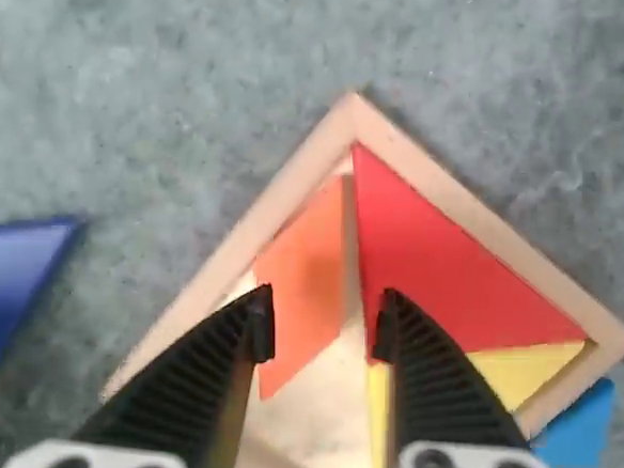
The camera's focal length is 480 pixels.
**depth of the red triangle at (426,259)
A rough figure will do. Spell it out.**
One hundred forty-four millimetres

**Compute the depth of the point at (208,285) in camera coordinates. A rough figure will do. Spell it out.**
One hundred forty-four millimetres

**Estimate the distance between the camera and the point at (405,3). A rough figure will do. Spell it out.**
One hundred thirty-one millimetres

